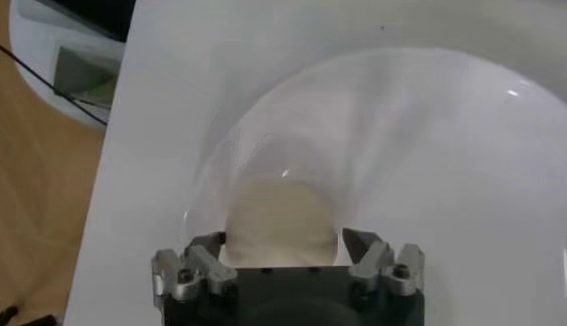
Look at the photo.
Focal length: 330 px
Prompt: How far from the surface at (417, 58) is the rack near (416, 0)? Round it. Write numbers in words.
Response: Can't see any rack

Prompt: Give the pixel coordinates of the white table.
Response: (184, 97)

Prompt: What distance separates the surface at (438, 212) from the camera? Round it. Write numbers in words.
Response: Twenty-five centimetres

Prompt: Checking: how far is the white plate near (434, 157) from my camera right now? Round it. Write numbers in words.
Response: Twenty-five centimetres

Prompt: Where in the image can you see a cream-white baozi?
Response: (278, 218)

